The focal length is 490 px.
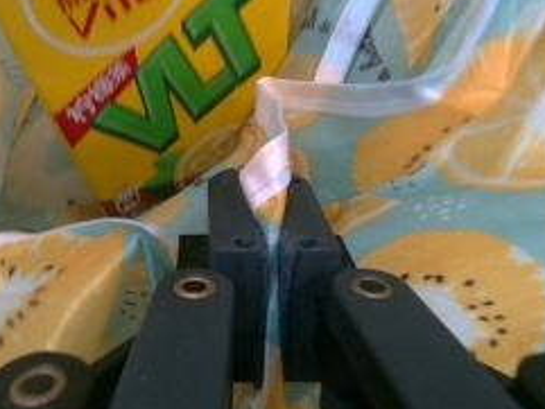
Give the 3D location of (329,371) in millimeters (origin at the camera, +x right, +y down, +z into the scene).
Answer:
(8, 25, 78)

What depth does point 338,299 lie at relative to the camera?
0.070 m

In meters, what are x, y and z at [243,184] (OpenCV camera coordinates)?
(-0.006, -0.004, 0.097)

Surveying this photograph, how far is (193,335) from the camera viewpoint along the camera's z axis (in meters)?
0.061

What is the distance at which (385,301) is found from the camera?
70 millimetres

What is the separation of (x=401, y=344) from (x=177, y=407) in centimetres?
2.8

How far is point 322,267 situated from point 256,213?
1.7 cm

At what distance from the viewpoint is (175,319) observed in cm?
6.4

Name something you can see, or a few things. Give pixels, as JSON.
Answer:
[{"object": "carton", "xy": [141, 35]}]

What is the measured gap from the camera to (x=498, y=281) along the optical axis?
3.65 inches

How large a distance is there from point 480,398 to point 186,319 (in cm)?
3.4

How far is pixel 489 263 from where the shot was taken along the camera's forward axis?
9.4cm

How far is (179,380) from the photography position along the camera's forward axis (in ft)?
0.180

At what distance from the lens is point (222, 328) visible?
6.3cm
